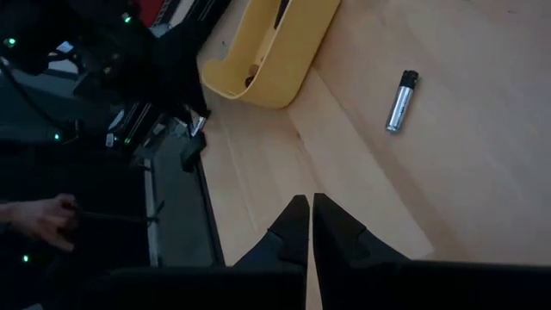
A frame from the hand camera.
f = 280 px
Operator: Need depth of point (386, 42) from the camera. A rough figure will do.
Robot: Looks like 0.22 m.
Operator: Need depth of point (527, 150) from the camera. A rough figure will do.
Robot: Looks like 0.14 m.
Operator: Need depth of point (181, 52) from the camera. A rough figure will do.
Robot: Looks like 0.29 m.
Operator: Need depth of point (272, 148) from the camera. A rough figure will do.
Robot: Looks like 0.28 m.
Operator: Need depth of point (134, 214) from the camera. A rough figure will do.
Robot: Looks like 2.28 m.
Operator: Need depth of point (95, 179) from the camera. A rough figure will do.
Robot: Looks like 2.19 m.
Operator: Check: point (251, 77) nearer than 0.2 m to camera? Reply YES or NO.
Robot: NO.
